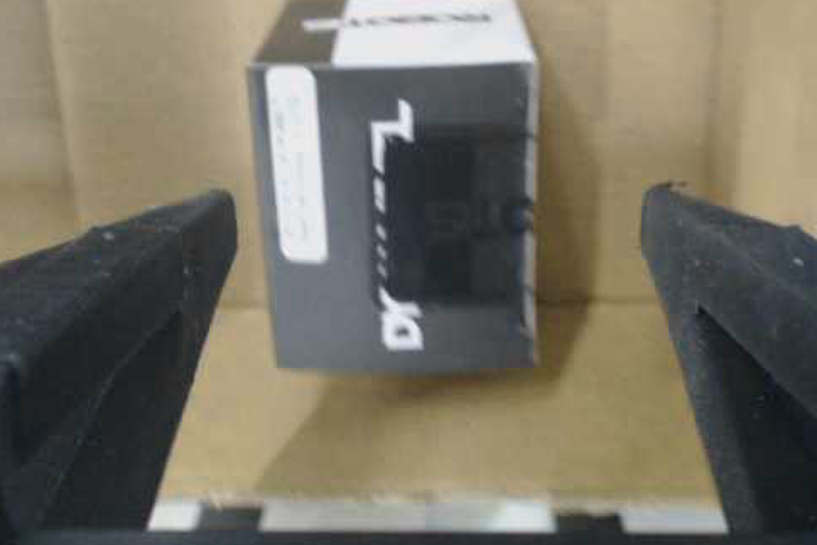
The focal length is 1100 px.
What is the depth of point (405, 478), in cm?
19.7
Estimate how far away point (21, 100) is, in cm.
23.5
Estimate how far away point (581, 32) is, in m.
0.23
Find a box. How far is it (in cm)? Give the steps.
Position in the image: (397, 98)
Opposite edges: (259, 186), (534, 180)
Apparent size = sqrt((534 - 259)^2 + (186 - 180)^2) = 275 px
Actual size: about 4.6 cm
Distance = focal length * actual size / apparent size = 1100 * 4.6 / 275 = 18.4 cm
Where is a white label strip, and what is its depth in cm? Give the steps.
Position in the image: (292, 85)
Opposite edges: (289, 67), (304, 262)
Apparent size = sqrt((304 - 289)^2 + (262 - 67)^2) = 196 px
Actual size: about 3.4 cm
Distance = focal length * actual size / apparent size = 1100 * 3.4 / 196 = 19.1 cm
